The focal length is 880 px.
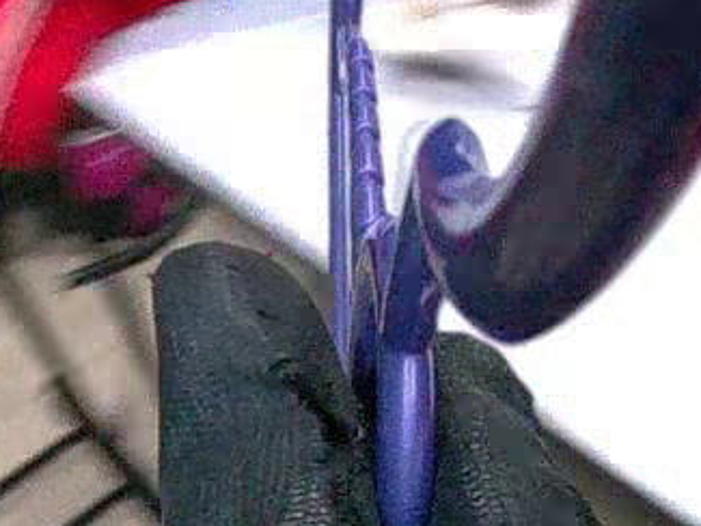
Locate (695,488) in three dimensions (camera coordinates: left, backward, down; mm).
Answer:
(-63, -162, 41)

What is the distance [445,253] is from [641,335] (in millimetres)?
143

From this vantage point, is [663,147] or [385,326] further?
[385,326]

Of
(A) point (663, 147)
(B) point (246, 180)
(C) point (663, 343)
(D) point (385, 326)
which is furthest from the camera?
(B) point (246, 180)

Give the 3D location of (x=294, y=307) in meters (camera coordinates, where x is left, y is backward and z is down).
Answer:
(0.005, -0.078, 0.004)

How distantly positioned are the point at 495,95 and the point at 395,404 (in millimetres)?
220

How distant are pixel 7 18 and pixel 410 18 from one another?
199 millimetres

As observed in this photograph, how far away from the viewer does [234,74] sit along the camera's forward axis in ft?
1.12

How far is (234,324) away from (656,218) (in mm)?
35

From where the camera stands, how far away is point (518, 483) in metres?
0.07

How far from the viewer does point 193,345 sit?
72mm

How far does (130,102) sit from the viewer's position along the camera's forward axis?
34.8 cm

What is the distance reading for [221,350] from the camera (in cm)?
7.1

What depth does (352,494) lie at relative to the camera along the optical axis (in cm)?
6.1

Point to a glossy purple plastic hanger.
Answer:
(372,272)

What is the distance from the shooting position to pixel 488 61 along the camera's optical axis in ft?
0.92

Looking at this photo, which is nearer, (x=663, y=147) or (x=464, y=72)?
(x=663, y=147)

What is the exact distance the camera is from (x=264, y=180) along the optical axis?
0.28 meters
